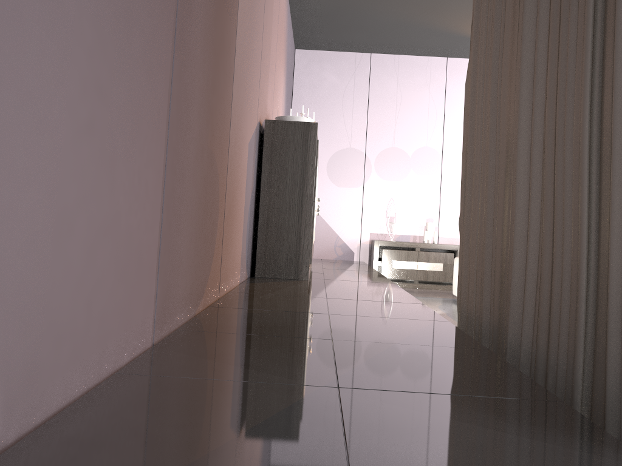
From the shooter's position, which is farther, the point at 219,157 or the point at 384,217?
the point at 384,217

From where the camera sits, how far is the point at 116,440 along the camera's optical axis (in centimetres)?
84

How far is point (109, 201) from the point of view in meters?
1.13

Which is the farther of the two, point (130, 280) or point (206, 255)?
point (206, 255)

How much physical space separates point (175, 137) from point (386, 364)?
89 centimetres

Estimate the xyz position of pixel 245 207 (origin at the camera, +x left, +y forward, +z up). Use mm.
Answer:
(393, 3234, -5)

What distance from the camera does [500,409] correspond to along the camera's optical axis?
1.11 meters

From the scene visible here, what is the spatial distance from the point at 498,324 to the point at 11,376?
5.74 ft

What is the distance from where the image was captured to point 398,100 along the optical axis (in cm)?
704

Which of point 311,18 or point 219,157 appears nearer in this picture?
point 219,157

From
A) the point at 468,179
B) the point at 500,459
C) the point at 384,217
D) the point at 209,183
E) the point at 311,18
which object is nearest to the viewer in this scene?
the point at 500,459

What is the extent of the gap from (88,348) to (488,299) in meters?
1.65

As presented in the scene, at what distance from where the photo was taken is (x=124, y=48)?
3.80ft

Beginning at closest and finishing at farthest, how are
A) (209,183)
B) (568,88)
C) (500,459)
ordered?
1. (500,459)
2. (568,88)
3. (209,183)

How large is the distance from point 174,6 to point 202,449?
1.18 m

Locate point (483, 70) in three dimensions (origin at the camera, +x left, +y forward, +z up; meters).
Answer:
(-0.80, 2.49, 0.63)

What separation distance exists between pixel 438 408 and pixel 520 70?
1.35 meters

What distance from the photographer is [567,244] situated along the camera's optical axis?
1.57 m

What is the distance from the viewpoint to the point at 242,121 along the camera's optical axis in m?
2.89

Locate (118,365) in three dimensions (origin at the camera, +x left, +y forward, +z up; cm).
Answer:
(44, 124, -37)

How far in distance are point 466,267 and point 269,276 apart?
58.7 inches

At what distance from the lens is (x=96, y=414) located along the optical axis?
0.94 metres

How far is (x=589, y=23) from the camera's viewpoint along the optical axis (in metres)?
1.47
